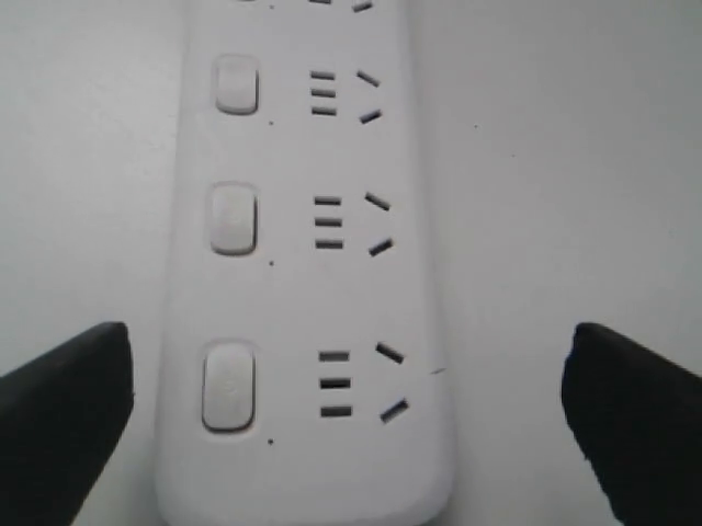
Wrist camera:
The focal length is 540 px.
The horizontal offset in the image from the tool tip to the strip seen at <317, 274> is 10 mm left.
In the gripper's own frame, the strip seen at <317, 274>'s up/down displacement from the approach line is 15 mm up.
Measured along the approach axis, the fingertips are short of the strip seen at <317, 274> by 26 mm.
